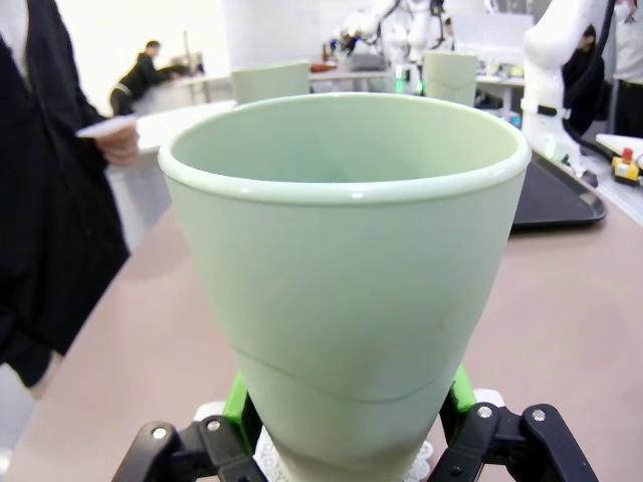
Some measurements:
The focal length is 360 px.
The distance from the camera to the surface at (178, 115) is 118.6cm.
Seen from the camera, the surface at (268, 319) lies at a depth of 6.6cm.
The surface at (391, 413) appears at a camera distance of 8.3cm.
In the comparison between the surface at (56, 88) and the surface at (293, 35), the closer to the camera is the surface at (56, 88).
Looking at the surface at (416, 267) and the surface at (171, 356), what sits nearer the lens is the surface at (416, 267).
